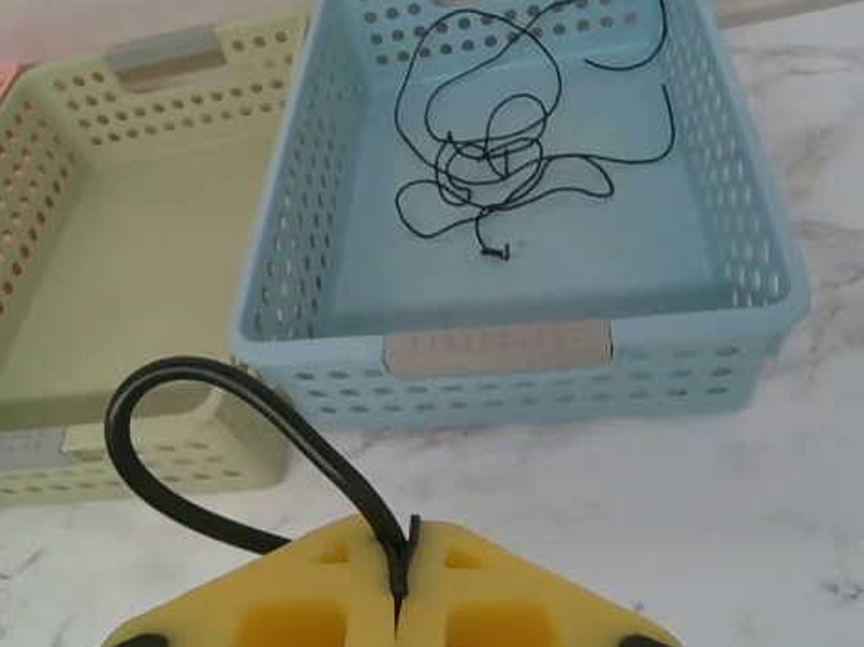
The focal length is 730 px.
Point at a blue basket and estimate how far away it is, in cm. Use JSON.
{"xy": [648, 299], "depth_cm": 34.3}
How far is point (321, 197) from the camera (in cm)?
39.0
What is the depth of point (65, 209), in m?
0.497
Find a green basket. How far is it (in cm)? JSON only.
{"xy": [77, 257], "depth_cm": 47.3}
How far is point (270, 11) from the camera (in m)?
0.493
